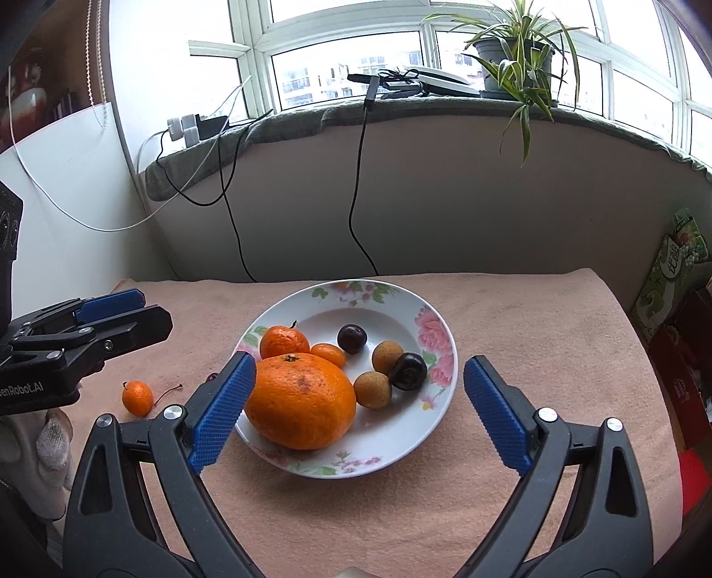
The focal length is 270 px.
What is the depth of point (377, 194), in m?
0.393
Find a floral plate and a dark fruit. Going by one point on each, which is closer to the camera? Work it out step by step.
Floral plate: at (389, 311), depth ~ 23.9 cm
Dark fruit: at (409, 374), depth ~ 17.5 cm
Depths: 17.5 < 23.9
Closer to the camera: dark fruit
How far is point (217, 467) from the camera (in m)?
0.155
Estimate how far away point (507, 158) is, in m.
0.328
